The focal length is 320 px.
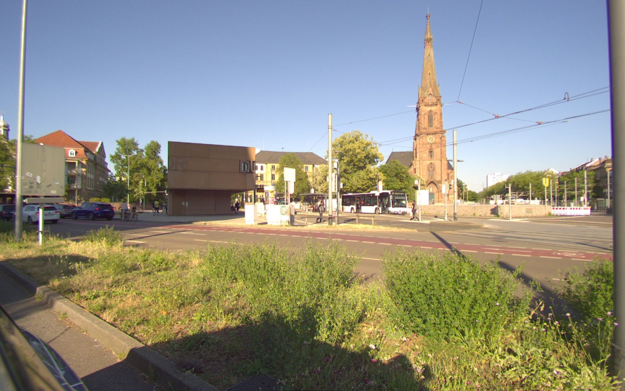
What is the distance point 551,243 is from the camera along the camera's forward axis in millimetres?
12388

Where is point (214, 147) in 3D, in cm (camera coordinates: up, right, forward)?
(488, -1002, 3494)

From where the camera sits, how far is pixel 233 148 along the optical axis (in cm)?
3566

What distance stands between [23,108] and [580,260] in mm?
18672

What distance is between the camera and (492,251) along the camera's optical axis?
10.3 meters

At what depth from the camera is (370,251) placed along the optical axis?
34.1 ft

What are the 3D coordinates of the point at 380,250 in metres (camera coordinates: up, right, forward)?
(-1.73, 2.32, 10.32)

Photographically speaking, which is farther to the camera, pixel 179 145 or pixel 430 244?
pixel 179 145

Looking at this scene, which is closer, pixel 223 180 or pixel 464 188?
pixel 223 180

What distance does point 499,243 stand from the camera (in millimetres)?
12030

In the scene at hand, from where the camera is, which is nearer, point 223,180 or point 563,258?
point 563,258

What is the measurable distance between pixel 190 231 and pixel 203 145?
18.4 meters

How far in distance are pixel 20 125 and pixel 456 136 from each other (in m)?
26.6

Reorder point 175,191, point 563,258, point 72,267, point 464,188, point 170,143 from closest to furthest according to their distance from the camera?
point 72,267 → point 563,258 → point 170,143 → point 175,191 → point 464,188

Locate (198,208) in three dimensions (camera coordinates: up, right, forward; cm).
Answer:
(-162, -1262, 3745)

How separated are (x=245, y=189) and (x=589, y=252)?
30486 millimetres

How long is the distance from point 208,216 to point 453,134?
27046mm

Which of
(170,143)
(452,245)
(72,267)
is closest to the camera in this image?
(72,267)

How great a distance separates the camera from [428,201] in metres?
55.5

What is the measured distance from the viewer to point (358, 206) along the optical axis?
44669mm

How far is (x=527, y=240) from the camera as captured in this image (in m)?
13.3

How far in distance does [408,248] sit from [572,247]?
19.5ft

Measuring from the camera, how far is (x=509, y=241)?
1321 cm
